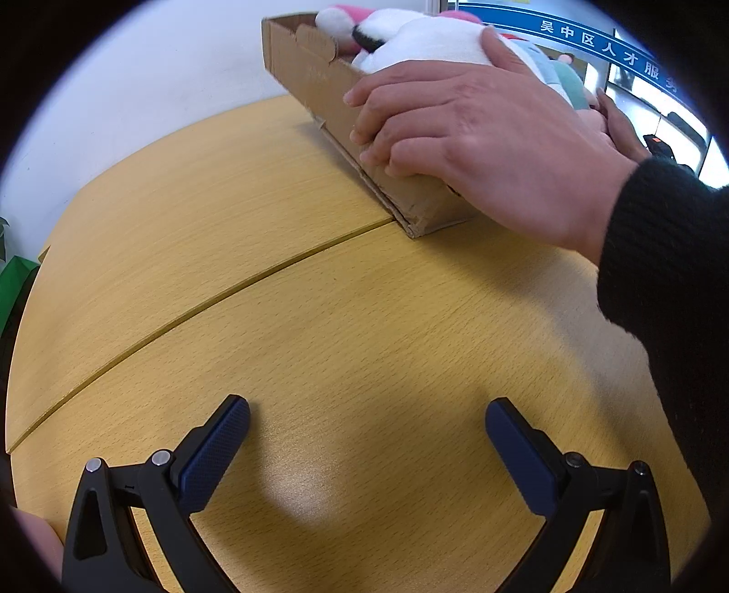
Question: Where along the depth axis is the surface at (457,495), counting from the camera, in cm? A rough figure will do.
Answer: 11cm

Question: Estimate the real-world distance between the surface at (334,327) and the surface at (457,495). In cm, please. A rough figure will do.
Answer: 11cm

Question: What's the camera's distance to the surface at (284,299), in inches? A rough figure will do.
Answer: 7in

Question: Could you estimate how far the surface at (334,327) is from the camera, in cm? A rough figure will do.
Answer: 16cm

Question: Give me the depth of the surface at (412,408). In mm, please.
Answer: 133mm

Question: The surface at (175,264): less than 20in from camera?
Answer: yes

